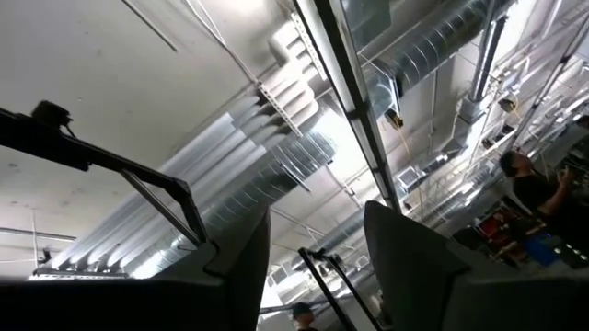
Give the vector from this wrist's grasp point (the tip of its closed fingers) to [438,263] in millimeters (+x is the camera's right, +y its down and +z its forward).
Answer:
(21, 3, -45)

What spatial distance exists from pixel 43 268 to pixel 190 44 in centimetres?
194.7

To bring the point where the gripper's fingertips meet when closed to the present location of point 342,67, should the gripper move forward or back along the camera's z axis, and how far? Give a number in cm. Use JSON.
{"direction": "forward", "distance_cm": 164.4}

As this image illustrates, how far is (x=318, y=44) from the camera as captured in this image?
1.59 m

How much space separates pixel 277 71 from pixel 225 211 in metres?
1.48

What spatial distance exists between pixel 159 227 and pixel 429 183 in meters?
4.76

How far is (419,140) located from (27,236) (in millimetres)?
5023

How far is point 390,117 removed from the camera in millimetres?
3559

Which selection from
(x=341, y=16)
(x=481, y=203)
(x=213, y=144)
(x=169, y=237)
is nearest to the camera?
(x=341, y=16)

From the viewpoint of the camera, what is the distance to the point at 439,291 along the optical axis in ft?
0.21

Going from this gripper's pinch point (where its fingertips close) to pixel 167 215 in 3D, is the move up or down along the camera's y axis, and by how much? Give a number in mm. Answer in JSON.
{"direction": "down", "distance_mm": 129}

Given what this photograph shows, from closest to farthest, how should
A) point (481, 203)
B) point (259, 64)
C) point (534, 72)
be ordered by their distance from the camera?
point (259, 64) → point (534, 72) → point (481, 203)

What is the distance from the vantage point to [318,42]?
5.175ft

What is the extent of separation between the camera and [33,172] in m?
2.14

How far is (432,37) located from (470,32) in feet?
1.41

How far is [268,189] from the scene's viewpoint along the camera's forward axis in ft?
9.84

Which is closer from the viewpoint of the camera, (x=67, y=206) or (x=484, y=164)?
(x=67, y=206)

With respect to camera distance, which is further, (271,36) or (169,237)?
(169,237)

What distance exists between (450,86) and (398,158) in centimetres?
134.8

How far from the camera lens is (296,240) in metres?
5.17

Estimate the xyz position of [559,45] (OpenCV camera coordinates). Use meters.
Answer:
(3.712, -1.640, 4.148)

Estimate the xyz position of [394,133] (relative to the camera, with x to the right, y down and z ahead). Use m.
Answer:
(1.465, -0.425, 4.325)

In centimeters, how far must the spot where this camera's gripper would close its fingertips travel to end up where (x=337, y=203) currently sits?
495.1

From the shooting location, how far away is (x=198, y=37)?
202.8cm

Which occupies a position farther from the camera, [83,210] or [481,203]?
[481,203]

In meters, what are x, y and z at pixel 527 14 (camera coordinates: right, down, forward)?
(2.915, -1.849, 3.687)

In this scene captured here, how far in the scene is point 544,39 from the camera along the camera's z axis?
12.940 feet
